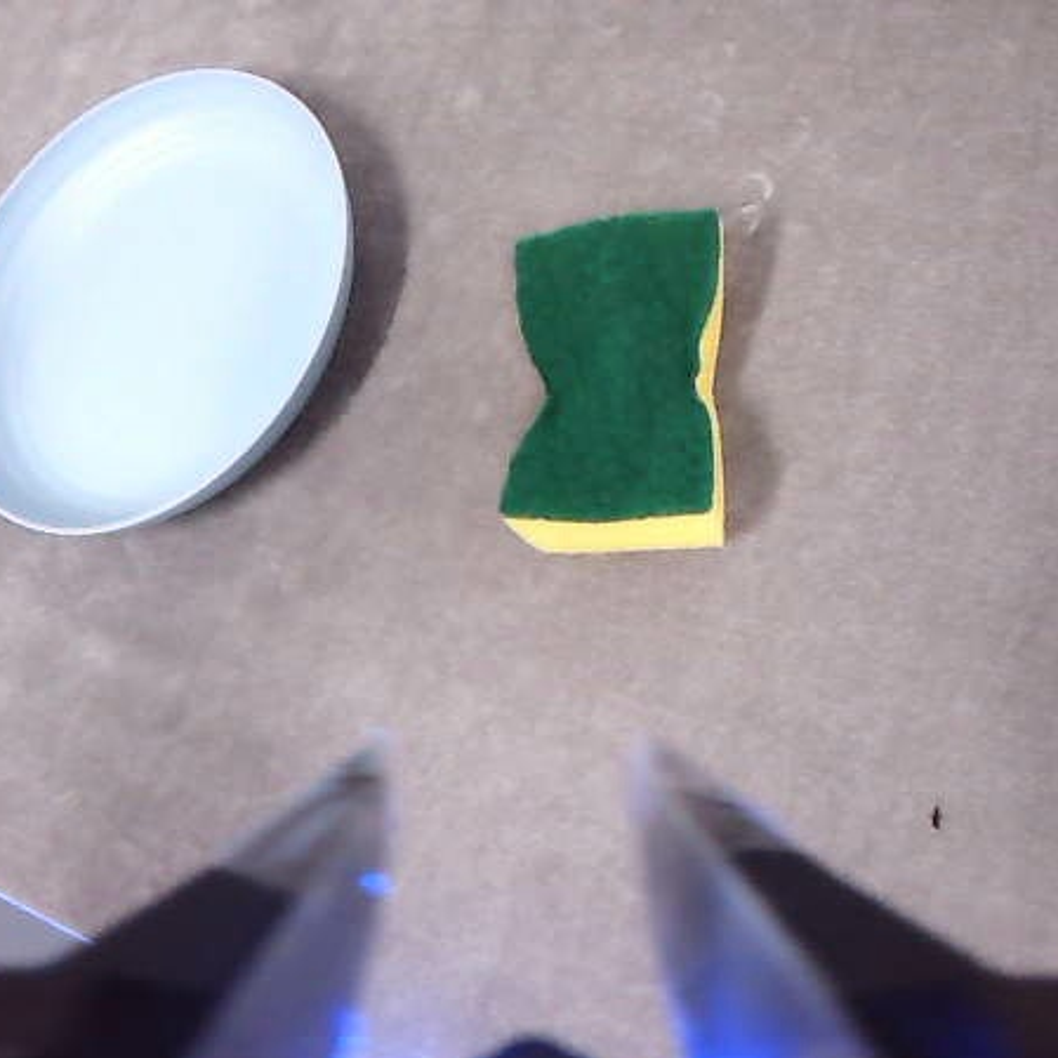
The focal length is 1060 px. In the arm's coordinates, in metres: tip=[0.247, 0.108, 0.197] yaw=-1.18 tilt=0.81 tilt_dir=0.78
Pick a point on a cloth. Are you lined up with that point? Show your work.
Cloth: at (620, 380)
Spot straight below the gripper: (752, 880)
Gap right in the picture ≈ -0.023 m
Gap up in the picture ≈ 0.140 m
Picture right, in the arm's axes = (cos(yaw), sin(yaw)) = (cos(-1.18), sin(-1.18)) = (0.381, -0.925)
Picture up, in the arm's axes = (-sin(yaw), cos(yaw)) = (0.925, 0.381)
Move = gap right * picture right + gap up * picture up = -0.023 * (0.381, -0.925) + 0.140 * (0.925, 0.381) = (0.121, 0.075) m
Goal = tip + move = (0.247, 0.108) + (0.121, 0.075) = (0.368, 0.183) m
Length of the move = sqrt(0.121^2 + 0.075^2) = 0.142 m
Lined up (within 0.02 m)? 0.142 >= 0.02, so no
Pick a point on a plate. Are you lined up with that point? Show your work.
Plate: at (149, 293)
Spot straight below the gripper: (752, 880)
Gap right in the picture ≈ -0.230 m
Gap up in the picture ≈ 0.235 m
Picture right, in the arm's axes = (cos(yaw), sin(yaw)) = (cos(-1.18), sin(-1.18)) = (0.381, -0.925)
Picture up, in the arm's axes = (-sin(yaw), cos(yaw)) = (0.925, 0.381)
Move = gap right * picture right + gap up * picture up = -0.230 * (0.381, -0.925) + 0.235 * (0.925, 0.381) = (0.130, 0.302) m
Goal = tip + move = (0.247, 0.108) + (0.130, 0.302) = (0.377, 0.410) m
Length of the move = sqrt(0.130^2 + 0.302^2) = 0.329 m
Lined up (within 0.02 m)? 0.329 >= 0.02, so no
